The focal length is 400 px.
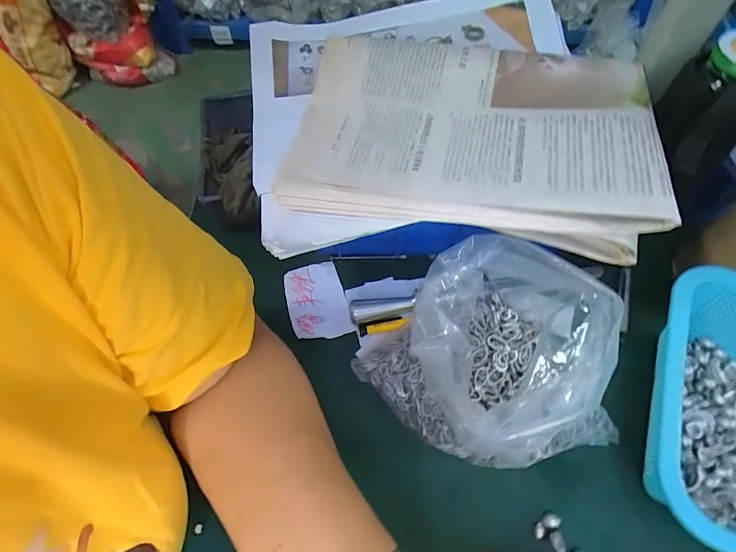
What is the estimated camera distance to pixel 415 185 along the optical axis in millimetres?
302

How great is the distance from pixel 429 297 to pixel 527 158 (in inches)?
4.98

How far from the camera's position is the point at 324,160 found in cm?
31.8

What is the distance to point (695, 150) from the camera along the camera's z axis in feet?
0.956

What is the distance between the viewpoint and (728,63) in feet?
0.891

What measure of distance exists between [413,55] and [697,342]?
0.346m

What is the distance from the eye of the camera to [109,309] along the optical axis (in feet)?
0.538

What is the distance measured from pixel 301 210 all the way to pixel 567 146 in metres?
0.205

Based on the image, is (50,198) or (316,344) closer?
(50,198)

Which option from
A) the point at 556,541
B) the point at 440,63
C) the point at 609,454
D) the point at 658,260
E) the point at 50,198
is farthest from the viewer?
the point at 658,260

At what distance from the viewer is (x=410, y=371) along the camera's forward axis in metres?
0.324

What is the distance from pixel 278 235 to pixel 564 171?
0.695 feet

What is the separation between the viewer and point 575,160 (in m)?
0.291

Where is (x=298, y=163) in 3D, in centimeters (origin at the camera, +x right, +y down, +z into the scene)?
(-5.6, -9.0, 32.2)

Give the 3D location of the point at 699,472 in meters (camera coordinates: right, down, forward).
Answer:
(0.241, 0.143, 0.292)

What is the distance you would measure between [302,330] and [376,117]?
197 millimetres

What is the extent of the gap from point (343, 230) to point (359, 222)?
0.014 metres

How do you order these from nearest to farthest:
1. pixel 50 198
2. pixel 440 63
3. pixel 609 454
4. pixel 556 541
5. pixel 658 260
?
pixel 50 198 < pixel 556 541 < pixel 609 454 < pixel 440 63 < pixel 658 260

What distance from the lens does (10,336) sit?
134 mm

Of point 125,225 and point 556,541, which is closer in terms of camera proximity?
point 125,225

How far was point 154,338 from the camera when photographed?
18.3 centimetres

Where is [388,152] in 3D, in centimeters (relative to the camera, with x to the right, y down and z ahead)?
(1.7, -9.8, 31.9)

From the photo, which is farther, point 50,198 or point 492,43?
point 492,43
